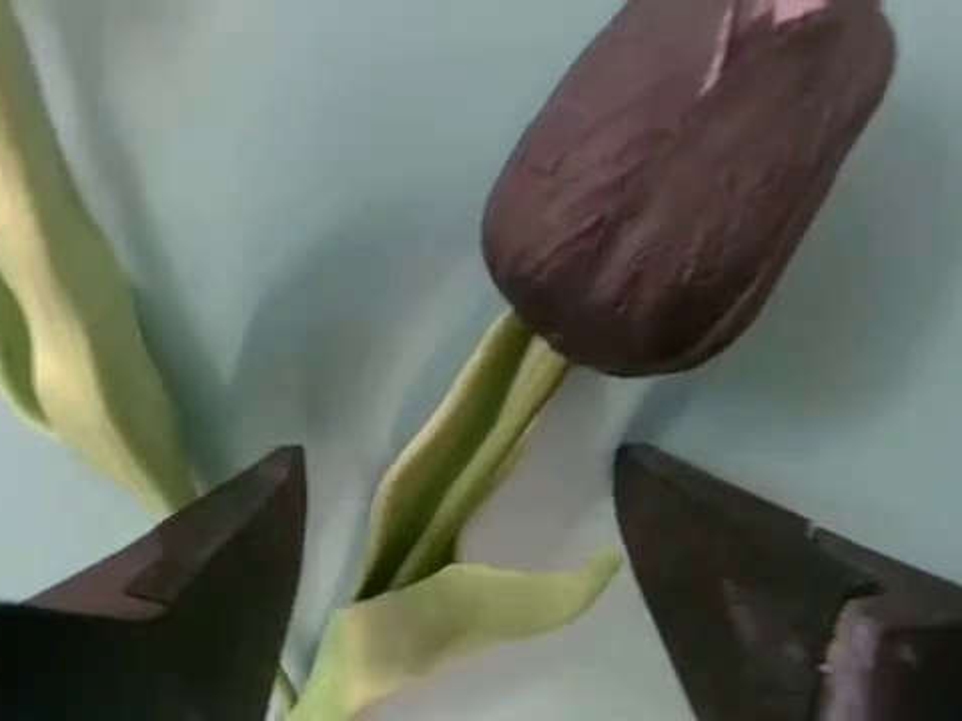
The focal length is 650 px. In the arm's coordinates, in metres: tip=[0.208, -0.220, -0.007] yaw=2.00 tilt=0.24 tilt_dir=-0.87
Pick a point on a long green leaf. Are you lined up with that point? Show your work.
Long green leaf: pixel (475, 607)
Spot straight below the gripper: (477, 469)
Gap right in the image ~ 0.003 m
Gap up in the image ~ -0.016 m
Image right, in the arm's axes = (cos(yaw), sin(yaw)) = (cos(2.00), sin(2.00)) = (-0.416, 0.909)
Image up, in the arm's axes = (-sin(yaw), cos(yaw)) = (-0.909, -0.416)
Move = gap right * image right + gap up * image up = 0.003 * (-0.416, 0.909) + (-0.016) * (-0.909, -0.416) = (0.013, 0.009) m
New position = tip + move = (0.208, -0.220) + (0.013, 0.009) = (0.221, -0.211) m
Length of the move = sqrt(0.013**2 + 0.009**2) = 0.016 m
Lined up (within 0.02 m)? 0.016 < 0.02, so yes
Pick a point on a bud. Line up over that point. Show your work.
Bud: pixel (668, 177)
Spot straight below the gripper: (477, 469)
Gap right in the image ~ 0.020 m
Gap up in the image ~ 0.051 m
Image right, in the arm's axes = (cos(yaw), sin(yaw)) = (cos(2.00), sin(2.00)) = (-0.416, 0.909)
Image up, in the arm's axes = (-sin(yaw), cos(yaw)) = (-0.909, -0.416)
Move = gap right * image right + gap up * image up = 0.020 * (-0.416, 0.909) + 0.051 * (-0.909, -0.416) = (-0.055, -0.003) m
New position = tip + move = (0.208, -0.220) + (-0.055, -0.003) = (0.153, -0.223) m
Length of the move = sqrt((-0.055)**2 + (-0.003)**2) = 0.055 m
Already lined up (within 0.02 m)? 0.055 >= 0.02, so no
